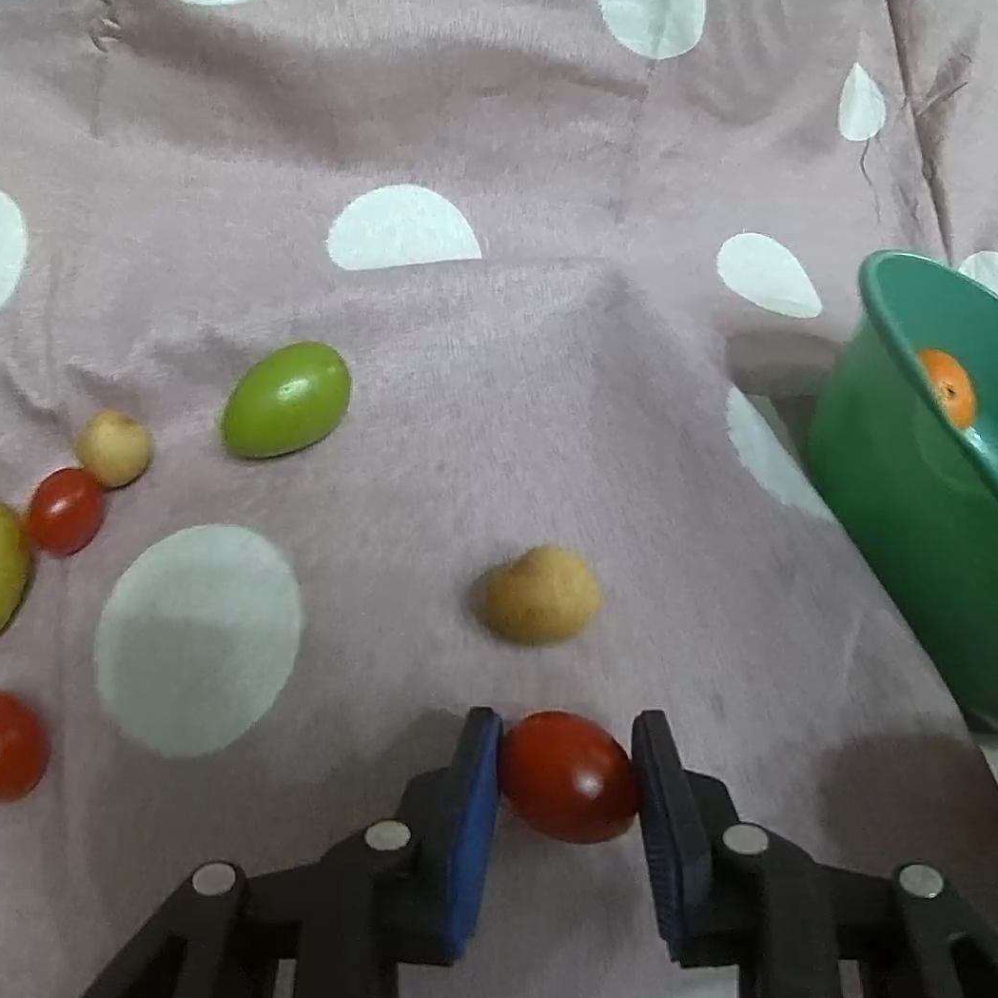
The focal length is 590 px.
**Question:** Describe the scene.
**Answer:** A dark gripper holds a small red, tomato-like item above a pinkish cloth with pale spots. Other small red, green and tan items lie scattered on the cloth. A green container stands at the right with something orange inside.

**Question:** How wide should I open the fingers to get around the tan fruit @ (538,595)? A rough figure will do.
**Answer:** 3 cm

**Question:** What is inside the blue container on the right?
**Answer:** The container on the right is green, not blue, and an orange fruit-like item is visible inside it.

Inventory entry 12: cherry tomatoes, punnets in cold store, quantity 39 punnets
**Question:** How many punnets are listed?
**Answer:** 39 punnets

